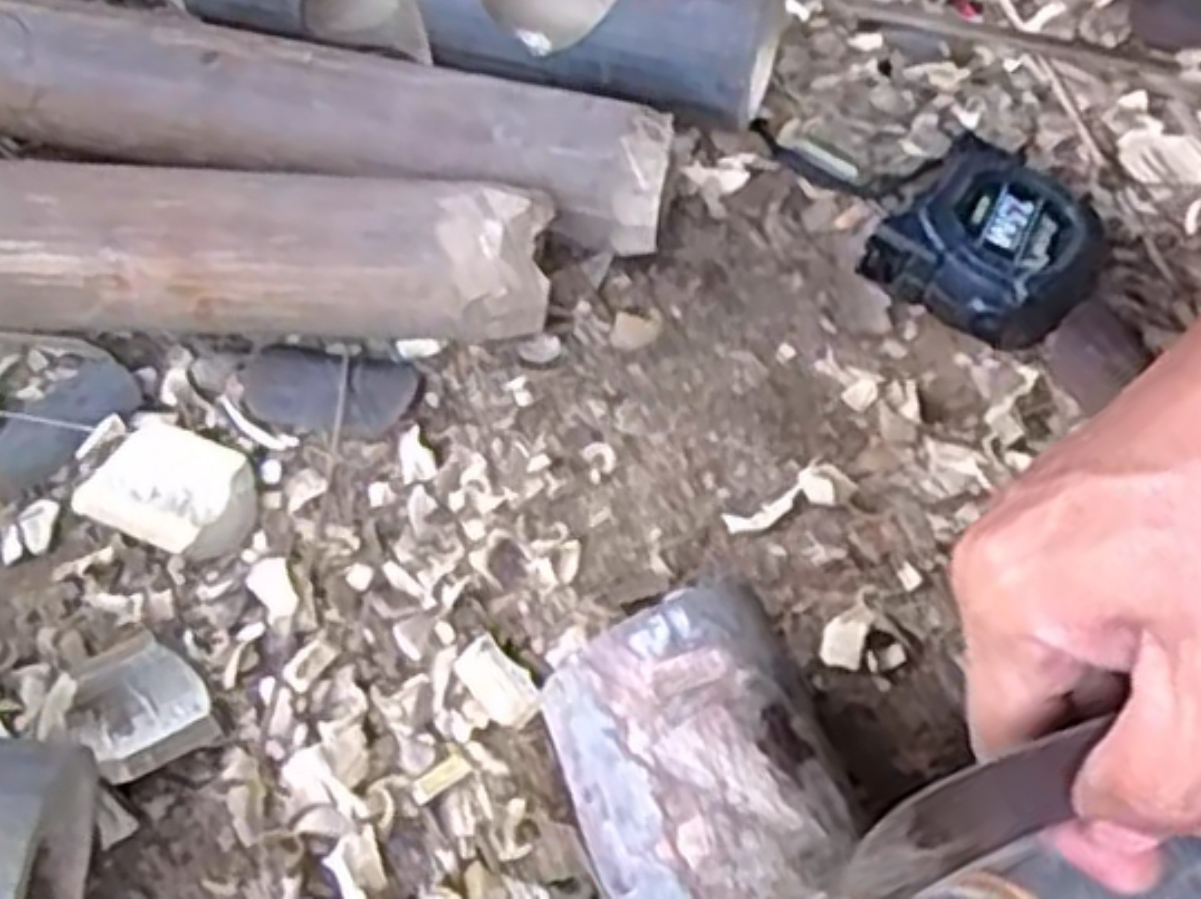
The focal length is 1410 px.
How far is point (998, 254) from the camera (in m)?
0.571
